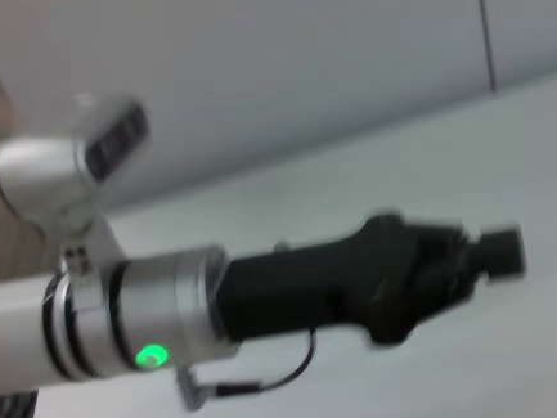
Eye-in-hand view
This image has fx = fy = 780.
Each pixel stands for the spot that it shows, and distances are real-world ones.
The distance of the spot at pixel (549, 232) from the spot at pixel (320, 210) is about 7in.
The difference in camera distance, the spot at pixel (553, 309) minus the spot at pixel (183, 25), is -6in.
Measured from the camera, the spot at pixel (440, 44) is 26in away.
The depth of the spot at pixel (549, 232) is 20in.
